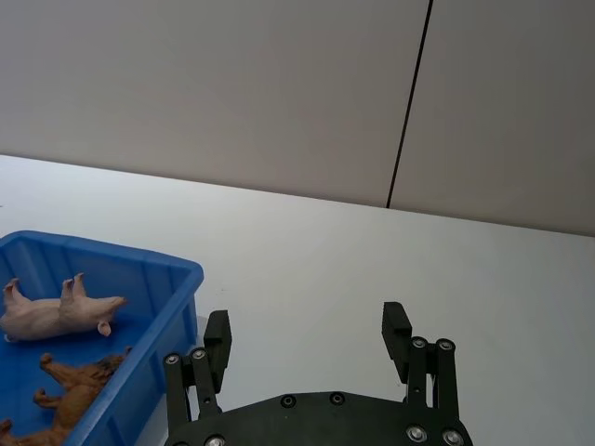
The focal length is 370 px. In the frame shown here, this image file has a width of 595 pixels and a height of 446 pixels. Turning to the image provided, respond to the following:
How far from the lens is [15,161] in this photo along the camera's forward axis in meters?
0.58

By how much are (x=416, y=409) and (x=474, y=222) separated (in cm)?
44.9

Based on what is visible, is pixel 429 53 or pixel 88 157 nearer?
pixel 429 53

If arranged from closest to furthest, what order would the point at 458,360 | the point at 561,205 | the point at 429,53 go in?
1. the point at 458,360
2. the point at 429,53
3. the point at 561,205

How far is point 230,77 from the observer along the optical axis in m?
0.48

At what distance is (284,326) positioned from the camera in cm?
33.8

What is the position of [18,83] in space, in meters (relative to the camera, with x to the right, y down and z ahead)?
(-0.409, -0.207, 0.534)

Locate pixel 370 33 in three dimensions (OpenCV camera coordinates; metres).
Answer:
(0.086, -0.219, 0.421)

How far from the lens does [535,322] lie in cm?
35.5

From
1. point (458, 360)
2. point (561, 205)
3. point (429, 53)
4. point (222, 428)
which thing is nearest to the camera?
point (222, 428)

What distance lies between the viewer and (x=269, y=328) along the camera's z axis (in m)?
0.33

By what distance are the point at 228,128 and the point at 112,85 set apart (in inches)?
6.86

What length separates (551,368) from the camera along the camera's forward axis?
0.31 metres

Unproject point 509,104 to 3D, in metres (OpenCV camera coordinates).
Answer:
(0.252, -0.141, 0.430)

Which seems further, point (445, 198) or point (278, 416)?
point (445, 198)

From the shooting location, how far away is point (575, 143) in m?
0.44

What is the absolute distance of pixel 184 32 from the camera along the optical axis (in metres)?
0.46

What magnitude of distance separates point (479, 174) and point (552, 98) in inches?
4.52

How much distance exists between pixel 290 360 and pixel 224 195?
0.947 ft

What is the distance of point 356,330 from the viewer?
1.108ft

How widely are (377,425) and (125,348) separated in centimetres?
25.1

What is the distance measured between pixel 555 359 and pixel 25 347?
17.72 inches

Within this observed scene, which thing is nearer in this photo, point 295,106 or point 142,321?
point 142,321
